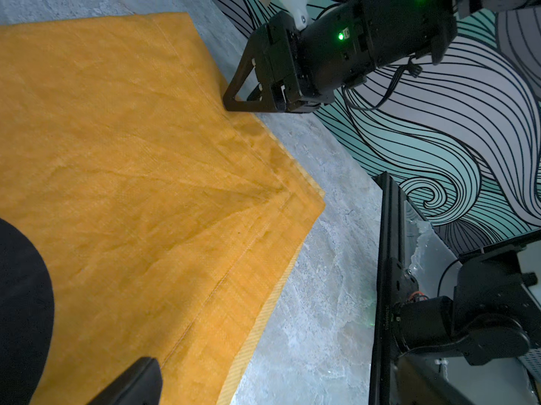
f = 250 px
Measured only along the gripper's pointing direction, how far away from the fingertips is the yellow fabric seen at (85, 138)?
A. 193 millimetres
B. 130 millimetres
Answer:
B. 130 millimetres
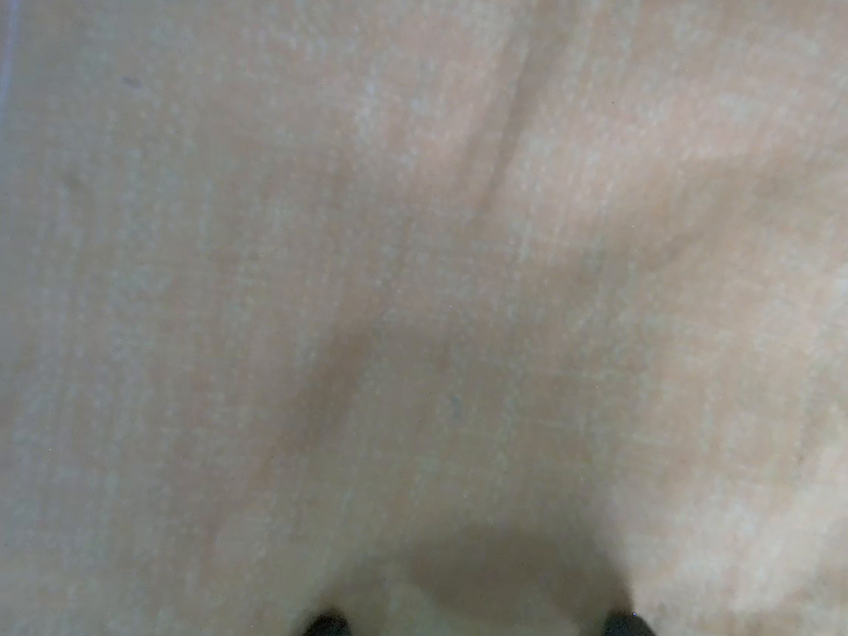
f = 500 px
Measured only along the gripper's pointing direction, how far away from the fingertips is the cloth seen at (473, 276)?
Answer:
23 millimetres
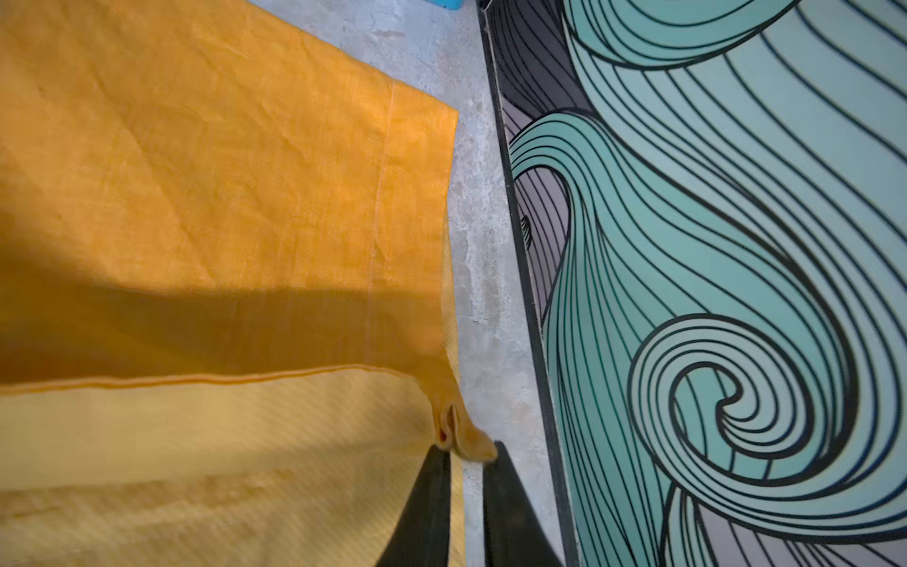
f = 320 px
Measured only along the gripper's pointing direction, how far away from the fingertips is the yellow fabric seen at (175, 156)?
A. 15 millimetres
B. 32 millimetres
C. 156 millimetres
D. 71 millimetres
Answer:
D. 71 millimetres
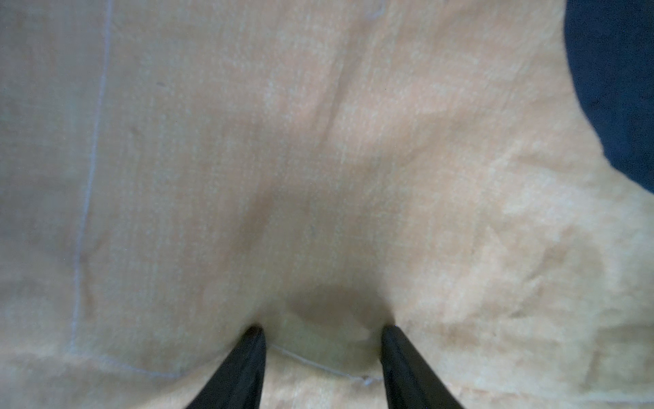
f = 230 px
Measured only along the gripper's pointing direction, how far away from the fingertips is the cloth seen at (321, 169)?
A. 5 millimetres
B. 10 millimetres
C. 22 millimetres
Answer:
C. 22 millimetres
